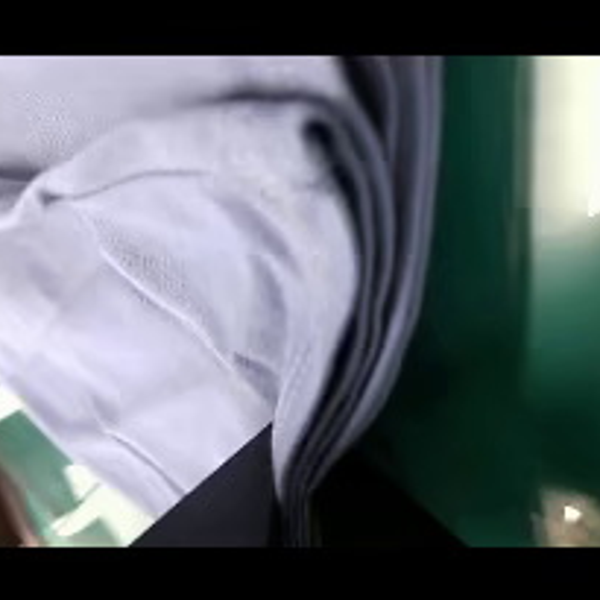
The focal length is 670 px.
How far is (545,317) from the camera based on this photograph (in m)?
0.13

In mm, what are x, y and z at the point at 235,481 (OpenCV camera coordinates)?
(-12, 35, 126)

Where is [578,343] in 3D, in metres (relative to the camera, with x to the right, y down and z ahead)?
(0.051, 0.008, 0.126)

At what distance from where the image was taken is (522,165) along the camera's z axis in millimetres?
117

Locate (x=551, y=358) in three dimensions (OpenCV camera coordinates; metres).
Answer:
(0.048, 0.011, 0.130)

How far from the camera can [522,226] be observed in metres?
0.12

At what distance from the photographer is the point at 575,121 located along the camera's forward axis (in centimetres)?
10.9

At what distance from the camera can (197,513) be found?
0.370ft

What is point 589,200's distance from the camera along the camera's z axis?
113 mm

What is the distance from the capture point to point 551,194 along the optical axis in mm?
117

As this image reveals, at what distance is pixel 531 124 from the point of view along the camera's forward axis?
0.372 feet

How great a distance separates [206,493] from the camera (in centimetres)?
12.1
